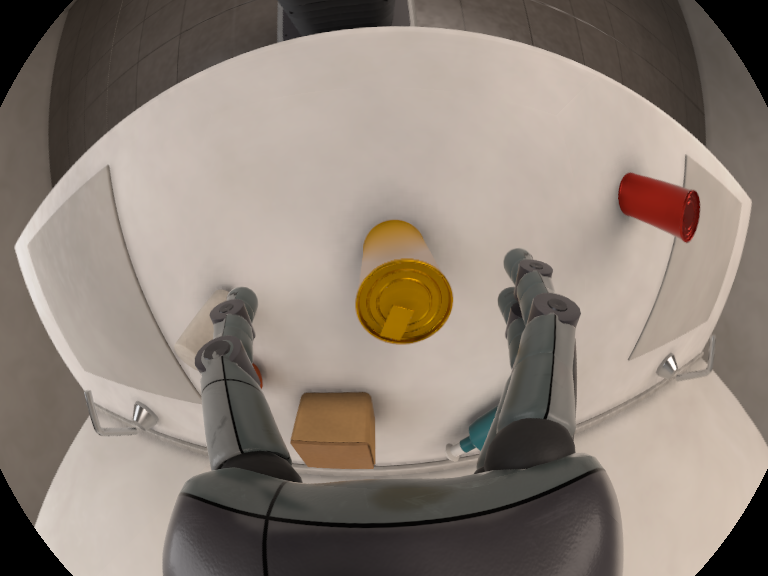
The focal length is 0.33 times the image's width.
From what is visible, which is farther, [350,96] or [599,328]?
[599,328]

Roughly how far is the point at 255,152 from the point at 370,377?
28.5 cm

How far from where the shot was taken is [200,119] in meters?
0.163

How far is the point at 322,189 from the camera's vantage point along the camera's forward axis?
20.7cm

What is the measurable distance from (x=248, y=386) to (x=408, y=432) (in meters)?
0.394

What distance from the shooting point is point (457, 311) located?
270mm

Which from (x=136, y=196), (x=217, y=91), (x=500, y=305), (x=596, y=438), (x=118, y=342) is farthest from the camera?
(x=596, y=438)

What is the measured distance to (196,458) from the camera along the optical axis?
0.440 m

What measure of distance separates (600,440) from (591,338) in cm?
40.1

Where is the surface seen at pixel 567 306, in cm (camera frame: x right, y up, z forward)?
(6.0, -0.6, 6.8)

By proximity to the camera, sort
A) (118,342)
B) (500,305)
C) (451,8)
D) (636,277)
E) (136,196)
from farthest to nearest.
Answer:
(451,8), (118,342), (636,277), (136,196), (500,305)

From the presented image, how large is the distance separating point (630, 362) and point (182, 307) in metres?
0.820

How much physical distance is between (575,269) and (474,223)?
0.154 metres

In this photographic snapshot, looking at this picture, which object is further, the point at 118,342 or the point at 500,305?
the point at 118,342

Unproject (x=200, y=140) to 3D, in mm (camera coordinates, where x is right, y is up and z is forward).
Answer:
(-177, 143, 173)

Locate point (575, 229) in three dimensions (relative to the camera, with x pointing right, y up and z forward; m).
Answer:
(0.215, 0.066, 0.226)

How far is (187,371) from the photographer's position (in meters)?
0.316

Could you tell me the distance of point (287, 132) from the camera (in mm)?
181

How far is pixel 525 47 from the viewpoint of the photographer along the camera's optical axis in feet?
0.453

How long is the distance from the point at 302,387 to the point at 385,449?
0.726 ft

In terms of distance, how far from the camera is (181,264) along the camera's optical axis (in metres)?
0.232

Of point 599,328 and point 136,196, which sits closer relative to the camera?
point 136,196

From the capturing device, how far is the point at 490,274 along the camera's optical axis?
250mm
